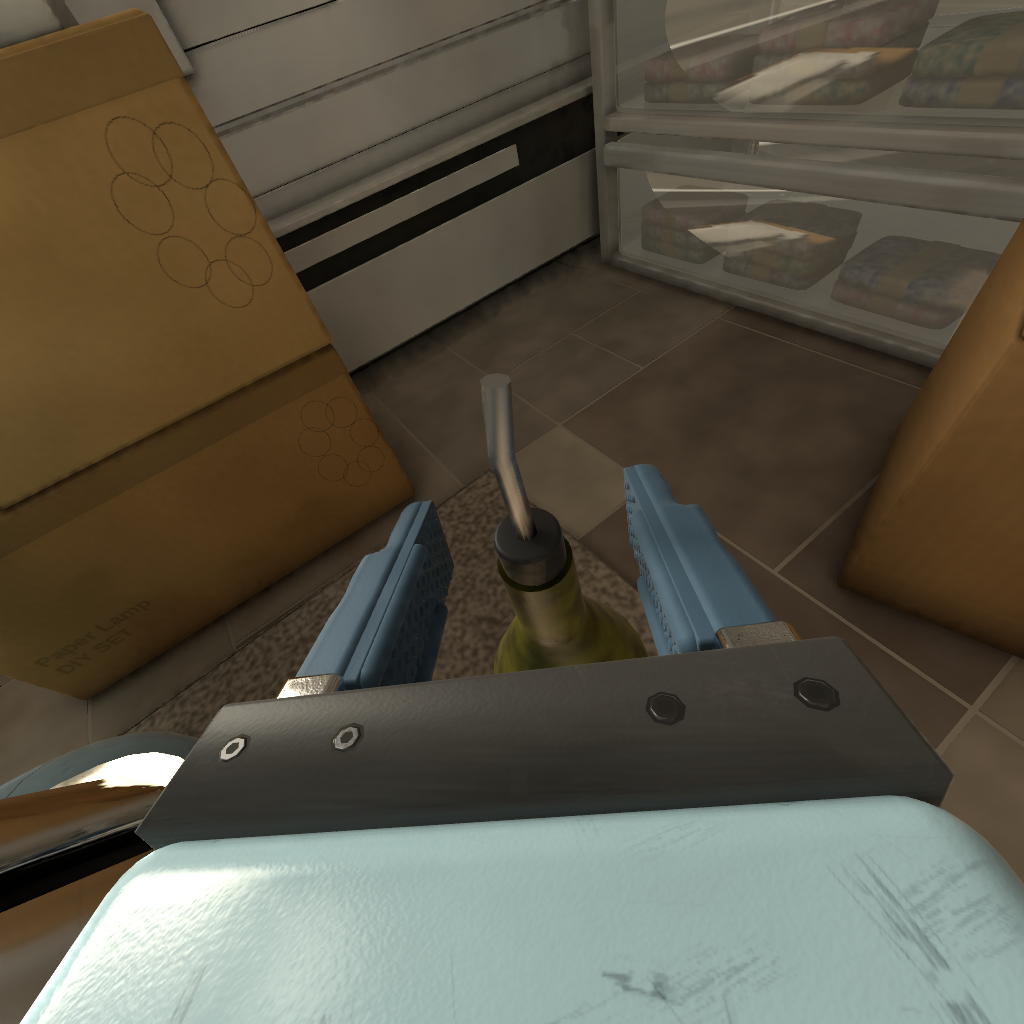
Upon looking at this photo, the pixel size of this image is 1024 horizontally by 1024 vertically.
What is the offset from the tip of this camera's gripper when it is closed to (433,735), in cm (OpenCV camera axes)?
(-1.8, 2.7, -9.3)

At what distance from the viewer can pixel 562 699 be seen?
0.200 feet

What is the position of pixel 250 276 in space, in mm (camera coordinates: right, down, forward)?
(-202, -182, 347)

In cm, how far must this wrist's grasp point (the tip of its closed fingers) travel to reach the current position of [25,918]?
24.5

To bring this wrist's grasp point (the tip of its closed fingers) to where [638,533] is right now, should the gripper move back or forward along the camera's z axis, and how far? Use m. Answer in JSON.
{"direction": "back", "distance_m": 0.042}

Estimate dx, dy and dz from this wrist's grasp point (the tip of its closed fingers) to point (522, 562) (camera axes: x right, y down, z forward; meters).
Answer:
(-0.004, 0.013, -0.018)

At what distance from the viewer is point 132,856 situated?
0.699ft

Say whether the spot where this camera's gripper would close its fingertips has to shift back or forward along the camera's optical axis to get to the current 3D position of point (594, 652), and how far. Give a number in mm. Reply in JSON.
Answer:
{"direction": "forward", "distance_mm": 34}

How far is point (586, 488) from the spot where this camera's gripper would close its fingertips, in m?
0.380

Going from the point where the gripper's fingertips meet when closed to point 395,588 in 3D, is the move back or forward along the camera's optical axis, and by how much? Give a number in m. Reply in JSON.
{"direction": "back", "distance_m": 0.043}

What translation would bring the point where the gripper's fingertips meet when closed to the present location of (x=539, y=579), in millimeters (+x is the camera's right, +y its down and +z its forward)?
(2, 19, -10)

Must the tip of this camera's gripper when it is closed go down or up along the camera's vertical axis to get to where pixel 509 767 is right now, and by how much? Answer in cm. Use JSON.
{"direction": "down", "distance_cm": 2.8}

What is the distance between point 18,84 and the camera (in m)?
0.242

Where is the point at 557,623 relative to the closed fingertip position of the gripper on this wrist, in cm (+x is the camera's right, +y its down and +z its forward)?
(0.9, 3.8, 1.0)

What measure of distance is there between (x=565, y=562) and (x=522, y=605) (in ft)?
0.072

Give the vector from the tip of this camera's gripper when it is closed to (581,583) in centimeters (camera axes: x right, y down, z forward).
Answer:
(6.2, 6.8, 29.2)

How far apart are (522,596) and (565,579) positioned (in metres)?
0.015

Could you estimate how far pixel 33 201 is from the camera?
0.269m

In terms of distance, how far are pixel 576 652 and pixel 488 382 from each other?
0.402 feet

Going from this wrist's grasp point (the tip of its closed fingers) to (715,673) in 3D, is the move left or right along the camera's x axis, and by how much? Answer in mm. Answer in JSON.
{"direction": "right", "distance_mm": 20}
